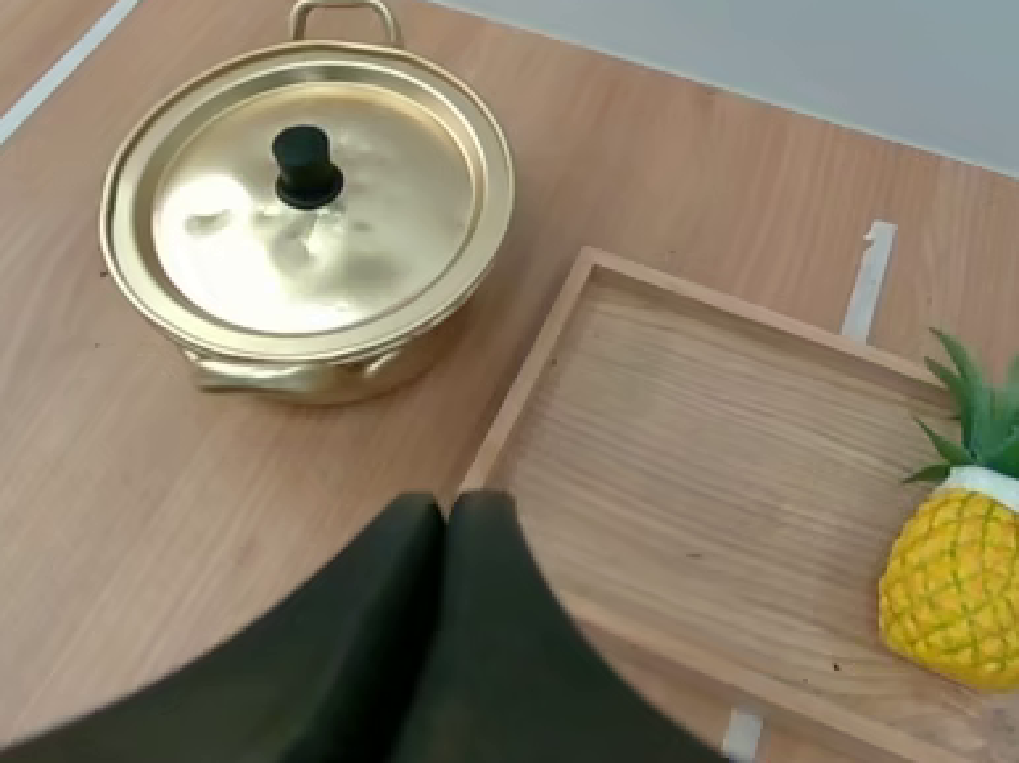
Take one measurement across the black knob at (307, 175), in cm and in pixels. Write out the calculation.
Actual size ≈ 3.2 cm
Endpoints: (307, 128), (307, 207)
Apparent size = 207 - 128 = 79 px
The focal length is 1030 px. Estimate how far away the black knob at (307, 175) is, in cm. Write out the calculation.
Distance = focal length × actual size / apparent size = 1030 × 3.2 / 79 = 41.7 cm
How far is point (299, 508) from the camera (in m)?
0.424
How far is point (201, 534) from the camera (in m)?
0.415
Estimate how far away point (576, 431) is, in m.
0.439
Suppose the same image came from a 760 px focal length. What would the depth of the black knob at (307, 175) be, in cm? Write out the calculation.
Distance = focal length × actual size / apparent size = 760 × 3.2 / 79 = 30.8 cm
